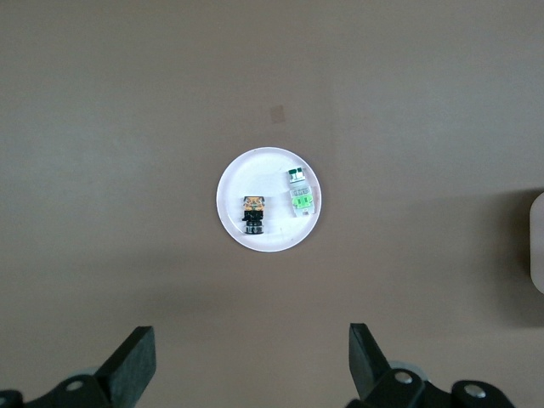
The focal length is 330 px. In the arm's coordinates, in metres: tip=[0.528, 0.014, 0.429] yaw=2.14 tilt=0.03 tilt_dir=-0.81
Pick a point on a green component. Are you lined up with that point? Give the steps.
Green component: pixel (303, 201)
Where the gripper would land: (276, 219)
Error right in the image ≈ 0.046 m
Error up in the image ≈ 0.033 m
Image right, in the arm's axes = (cos(yaw), sin(yaw)) = (cos(2.14), sin(2.14)) = (-0.539, 0.842)
Image up, in the arm's axes = (-sin(yaw), cos(yaw)) = (-0.842, -0.539)
Move = error right * image right + error up * image up = 0.046 * (-0.539, 0.842) + 0.033 * (-0.842, -0.539) = (-0.053, 0.021) m
Target = tip + move = (0.528, 0.014) + (-0.053, 0.021) = (0.475, 0.035) m
Distance to move = sqrt((-0.053)^2 + 0.021^2) = 0.057 m
Lined up (within 0.02 m)? 0.057 >= 0.02, so no
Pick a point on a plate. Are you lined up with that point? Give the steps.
Plate: pixel (257, 173)
Where the gripper would land: (276, 219)
Error right in the image ≈ -0.032 m
Error up in the image ≈ 0.083 m
Image right, in the arm's axes = (cos(yaw), sin(yaw)) = (cos(2.14), sin(2.14)) = (-0.539, 0.842)
Image up, in the arm's axes = (-sin(yaw), cos(yaw)) = (-0.842, -0.539)
Move = error right * image right + error up * image up = -0.032 * (-0.539, 0.842) + 0.083 * (-0.842, -0.539) = (-0.053, -0.072) m
Target = tip + move = (0.528, 0.014) + (-0.053, -0.072) = (0.475, -0.058) m
Distance to move = sqrt((-0.053)^2 + (-0.072)^2) = 0.089 m
Lined up (within 0.02 m)? 0.089 >= 0.02, so no
